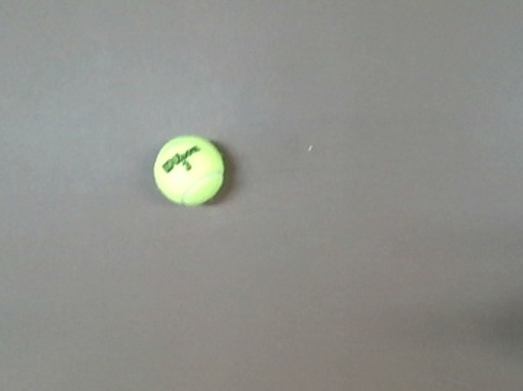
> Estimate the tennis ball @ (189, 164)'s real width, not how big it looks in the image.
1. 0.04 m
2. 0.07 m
2.
